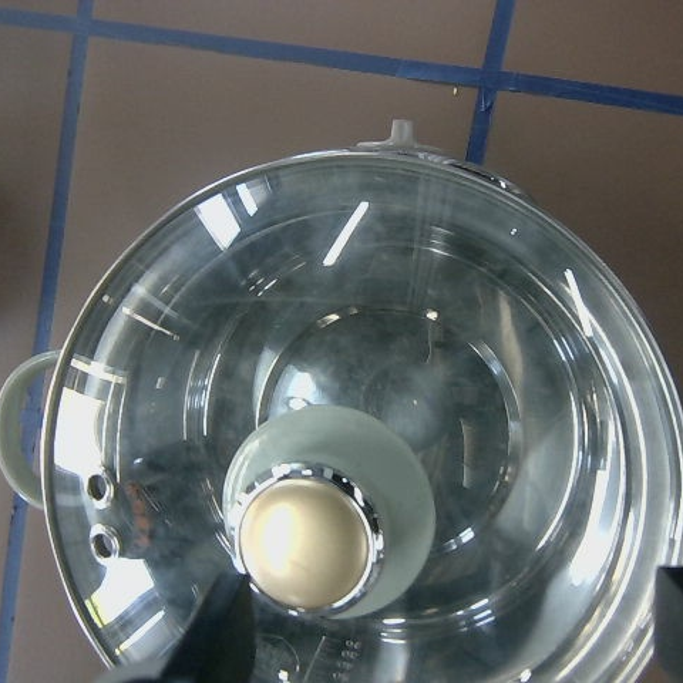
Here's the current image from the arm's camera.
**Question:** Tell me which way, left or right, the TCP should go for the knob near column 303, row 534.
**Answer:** left

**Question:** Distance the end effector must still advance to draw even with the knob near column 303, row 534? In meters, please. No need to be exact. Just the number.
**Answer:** 0.02

